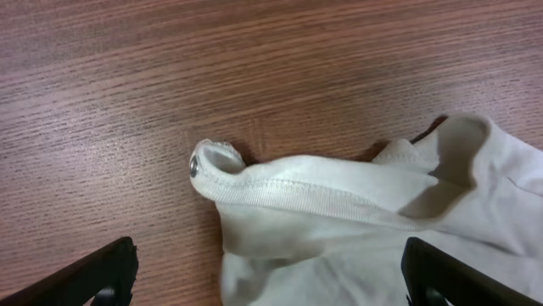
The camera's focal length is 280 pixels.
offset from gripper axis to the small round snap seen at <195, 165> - Left by 36 millimetres / up by 9 millimetres.
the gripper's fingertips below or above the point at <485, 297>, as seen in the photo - Above.
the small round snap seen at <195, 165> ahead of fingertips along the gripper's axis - 45 millimetres.
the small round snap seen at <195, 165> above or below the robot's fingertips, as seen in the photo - Above.
